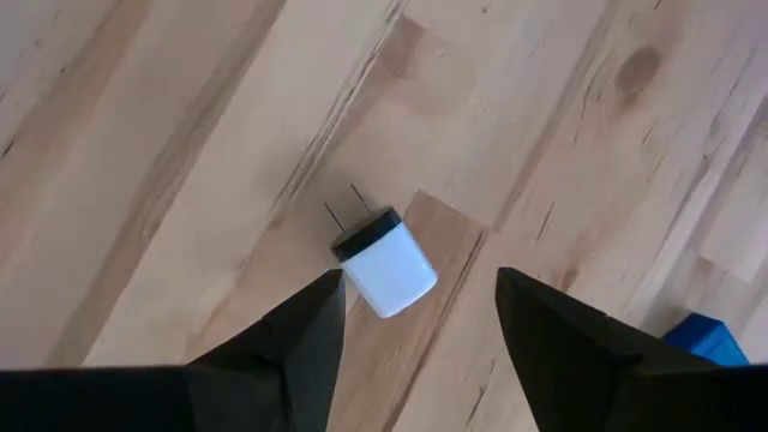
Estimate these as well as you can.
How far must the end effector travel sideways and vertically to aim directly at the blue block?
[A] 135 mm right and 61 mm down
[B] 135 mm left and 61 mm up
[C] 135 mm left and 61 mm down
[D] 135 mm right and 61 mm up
A
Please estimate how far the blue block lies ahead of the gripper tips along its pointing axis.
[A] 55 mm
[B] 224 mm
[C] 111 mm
A
